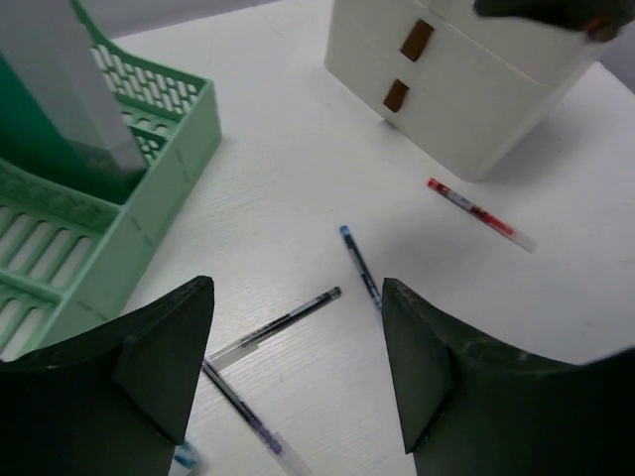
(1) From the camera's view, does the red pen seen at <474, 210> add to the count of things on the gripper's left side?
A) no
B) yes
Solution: A
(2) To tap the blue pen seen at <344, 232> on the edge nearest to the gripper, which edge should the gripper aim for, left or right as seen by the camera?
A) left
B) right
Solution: A
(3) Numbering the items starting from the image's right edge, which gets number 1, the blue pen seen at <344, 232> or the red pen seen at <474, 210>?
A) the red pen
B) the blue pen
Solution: A
